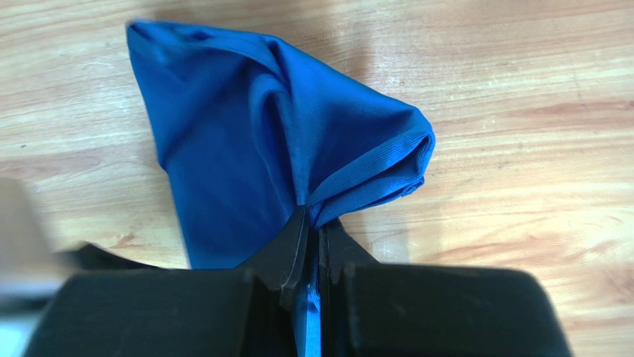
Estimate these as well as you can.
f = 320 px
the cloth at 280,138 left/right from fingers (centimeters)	1.5 left
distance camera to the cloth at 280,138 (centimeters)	15.7
